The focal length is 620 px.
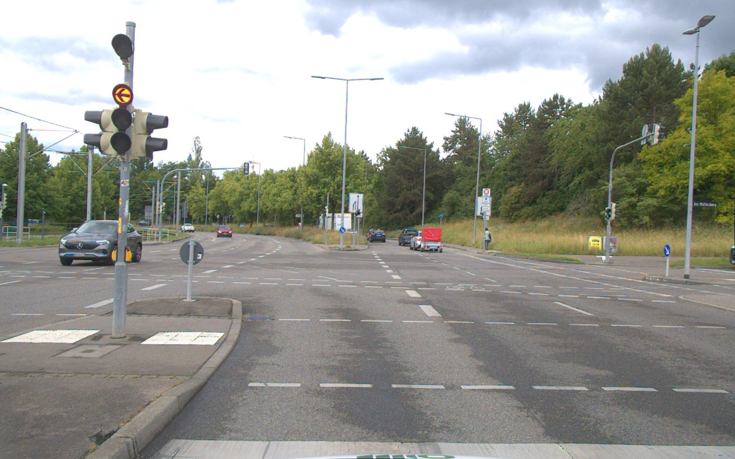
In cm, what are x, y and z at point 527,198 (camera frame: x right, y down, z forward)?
(1762, -296, 7073)

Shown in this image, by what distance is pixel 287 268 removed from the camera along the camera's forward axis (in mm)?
23306

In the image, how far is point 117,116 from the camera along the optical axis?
24.8 feet

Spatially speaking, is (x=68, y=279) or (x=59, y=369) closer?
(x=59, y=369)

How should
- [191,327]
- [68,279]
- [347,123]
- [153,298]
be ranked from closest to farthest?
[191,327]
[153,298]
[68,279]
[347,123]

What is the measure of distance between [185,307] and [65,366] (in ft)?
13.2

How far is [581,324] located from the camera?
395 inches

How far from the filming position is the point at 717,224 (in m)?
47.0

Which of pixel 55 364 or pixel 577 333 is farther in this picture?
pixel 577 333

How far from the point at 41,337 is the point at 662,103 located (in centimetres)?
5739

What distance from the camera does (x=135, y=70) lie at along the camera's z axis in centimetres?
798

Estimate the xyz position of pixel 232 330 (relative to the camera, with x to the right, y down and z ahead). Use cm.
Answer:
(-200, 142, 881)

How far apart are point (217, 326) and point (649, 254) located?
112 ft

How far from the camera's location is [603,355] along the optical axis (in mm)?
7627

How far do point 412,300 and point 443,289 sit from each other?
283cm

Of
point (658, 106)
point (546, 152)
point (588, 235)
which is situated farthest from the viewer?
point (546, 152)

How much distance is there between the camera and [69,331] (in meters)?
8.29

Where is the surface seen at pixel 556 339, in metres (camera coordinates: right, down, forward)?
(2.56, 1.52, 8.67)

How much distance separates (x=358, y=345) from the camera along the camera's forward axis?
807 cm

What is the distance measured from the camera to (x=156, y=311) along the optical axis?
10.2 metres

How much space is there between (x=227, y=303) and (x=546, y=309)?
602 cm

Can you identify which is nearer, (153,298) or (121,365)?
(121,365)

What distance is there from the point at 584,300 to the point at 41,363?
10.8m
